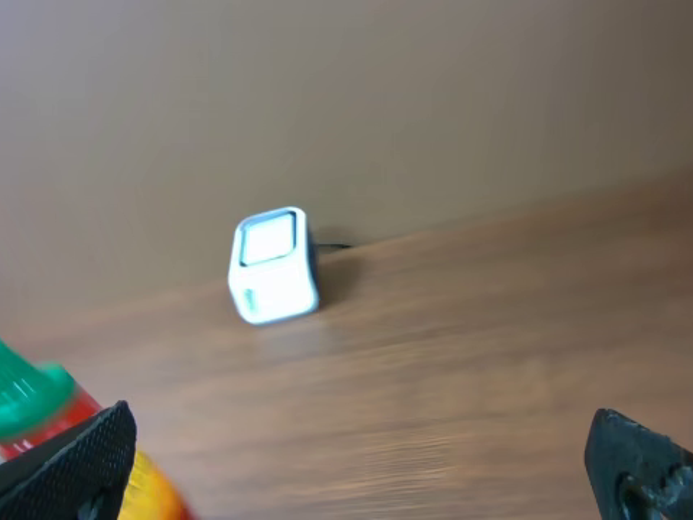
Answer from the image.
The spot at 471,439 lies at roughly 30.9 centimeters from the camera.
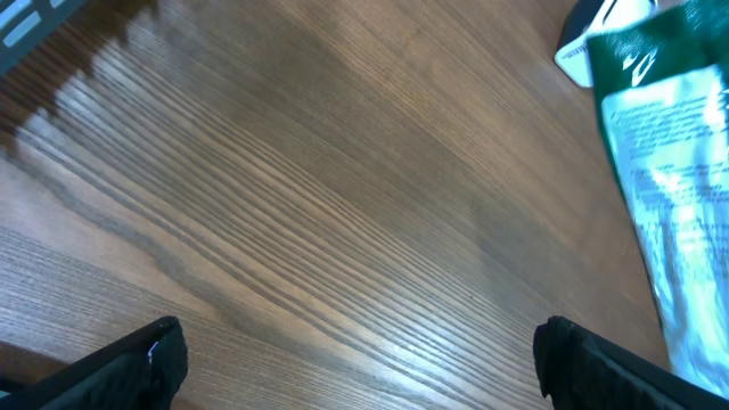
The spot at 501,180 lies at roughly 46.5 centimeters from the camera.
